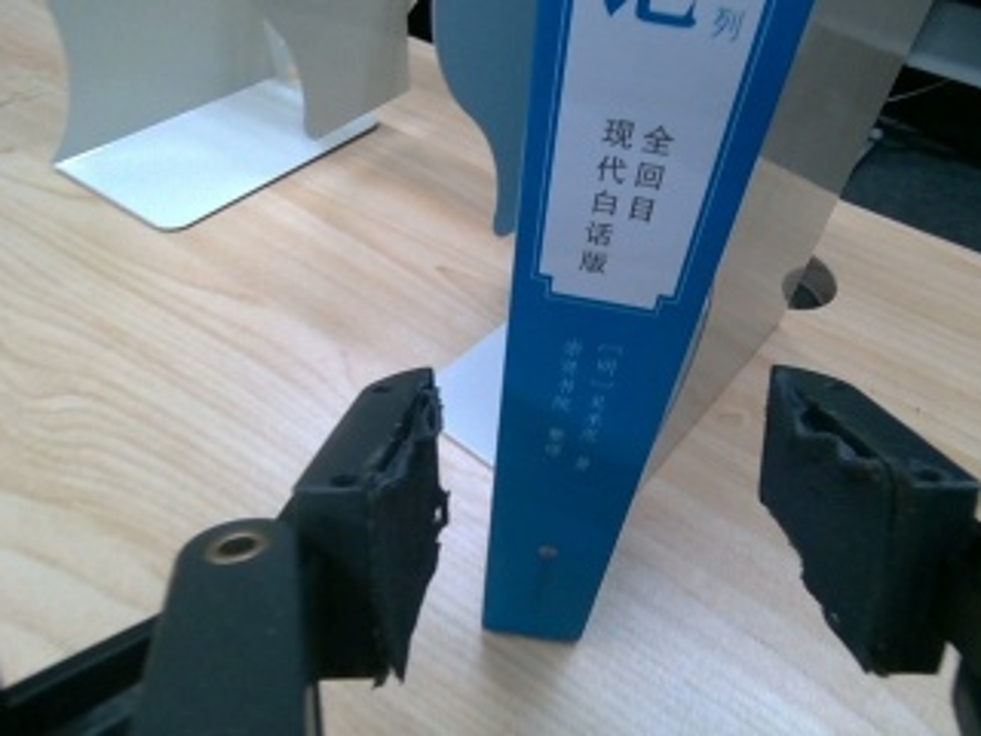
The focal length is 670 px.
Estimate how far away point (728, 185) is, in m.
0.087
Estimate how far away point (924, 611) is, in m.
0.073
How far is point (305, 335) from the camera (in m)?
0.253
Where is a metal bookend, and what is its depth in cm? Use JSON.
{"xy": [194, 118], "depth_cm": 35.1}
